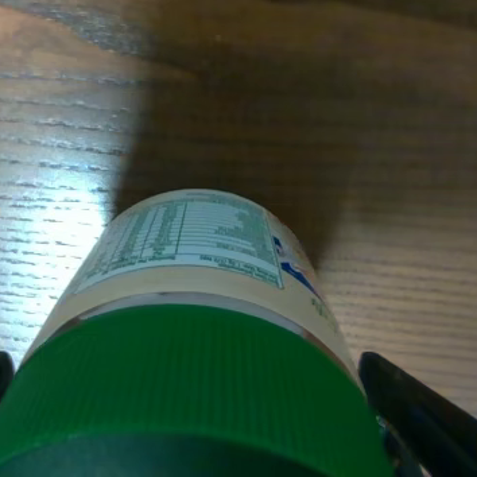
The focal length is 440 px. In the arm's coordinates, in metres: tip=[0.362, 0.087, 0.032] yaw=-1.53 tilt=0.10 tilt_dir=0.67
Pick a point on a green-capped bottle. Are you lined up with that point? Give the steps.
Green-capped bottle: pixel (192, 262)
Spot straight below the gripper: (189, 295)
Error right in the picture ~ 0.002 m
Error up in the picture ~ 0.033 m
Picture right, in the arm's axes = (cos(yaw), sin(yaw)) = (cos(-1.53), sin(-1.53)) = (0.041, -0.999)
Picture up, in the arm's axes = (-sin(yaw), cos(yaw)) = (0.999, 0.041)
Move = error right * picture right + error up * picture up = 0.002 * (0.041, -0.999) + 0.033 * (0.999, 0.041) = (0.033, -0.001) m
Goal = tip + move = (0.362, 0.087) + (0.033, -0.001) = (0.395, 0.086) m
Distance to move = sqrt(0.033**2 + (-0.001)**2) = 0.033 m
Lined up (within 0.02 m)? 0.033 >= 0.02, so no
